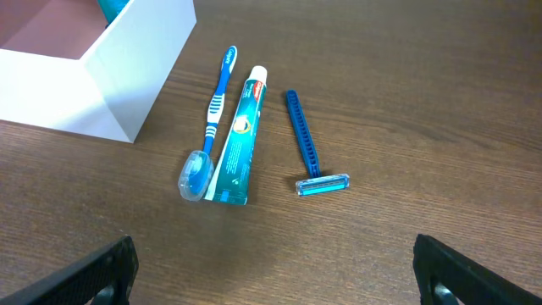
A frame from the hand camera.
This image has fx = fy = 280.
- If a strip of tape covers one side edge of the picture far enough to hide the toothbrush seen at [198, 169] but not the blue razor seen at [320, 185], which edge is it on: left or right?
- Left.
- Which side of the toothpaste tube seen at [229, 186] is the blue razor seen at [320, 185] on, left or right?
- Right.
- Viewing the camera frame through a mirror by mistake, on which side of the gripper would the toothbrush seen at [198, 169] seem to be, left or right?
- Right.
